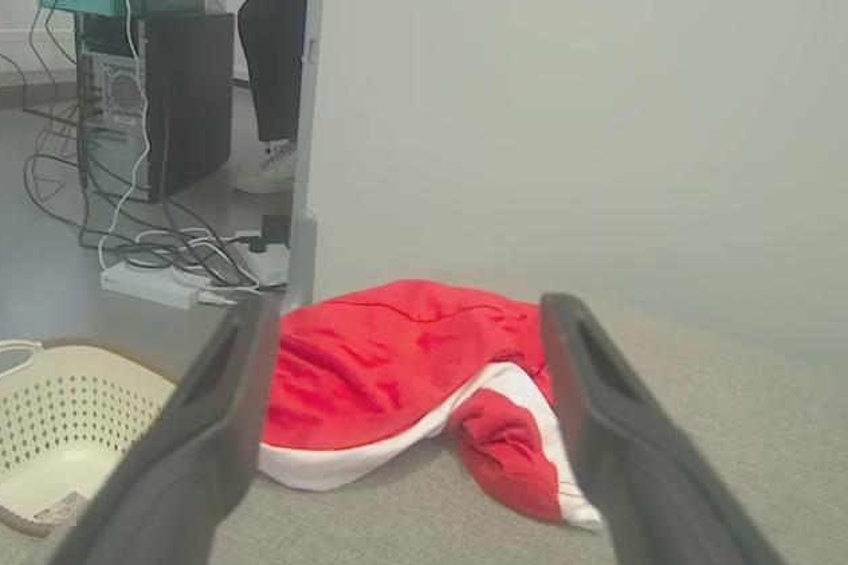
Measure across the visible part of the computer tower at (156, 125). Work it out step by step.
Physical size ≈ 44.5 cm
Opposite edges: (154, 15), (158, 194)
Size in pixels = √((158 - 154)² + (194 - 15)²) = 179 px
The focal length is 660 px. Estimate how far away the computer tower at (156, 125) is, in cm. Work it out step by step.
Distance from the camera = focal length · physical size / size in pixels = 660 · 44.5 / 179 = 164.1 cm
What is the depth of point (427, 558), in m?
0.285
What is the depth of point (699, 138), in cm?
76.5
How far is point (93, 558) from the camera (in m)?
0.061
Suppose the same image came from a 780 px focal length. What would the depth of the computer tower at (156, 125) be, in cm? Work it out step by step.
Distance from the camera = focal length · physical size / size in pixels = 780 · 44.5 / 179 = 193.9 cm
